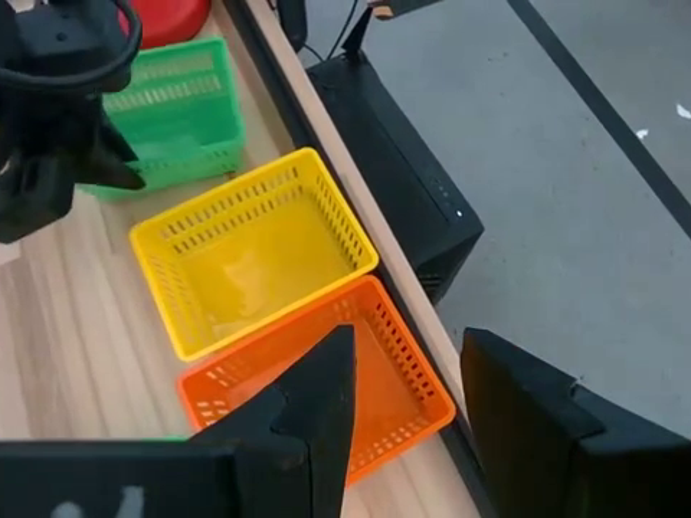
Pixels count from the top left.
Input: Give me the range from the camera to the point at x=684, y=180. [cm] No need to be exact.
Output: 139 cm
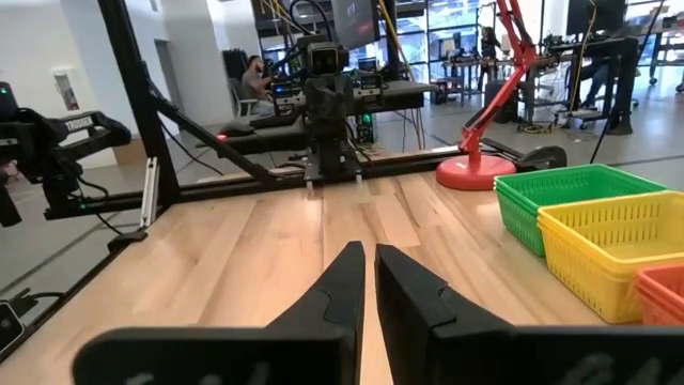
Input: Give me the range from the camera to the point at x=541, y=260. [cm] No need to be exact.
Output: 42 cm
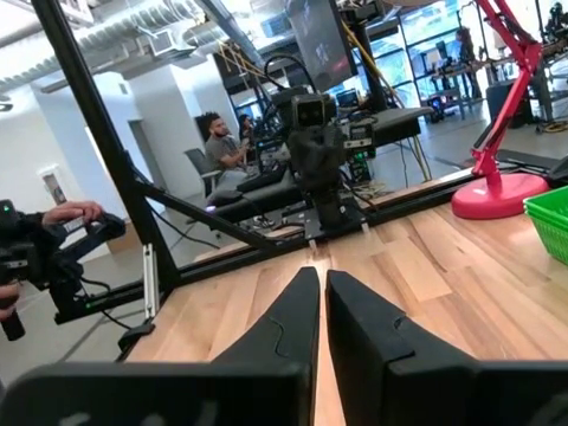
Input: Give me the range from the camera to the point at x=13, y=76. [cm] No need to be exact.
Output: 408 cm
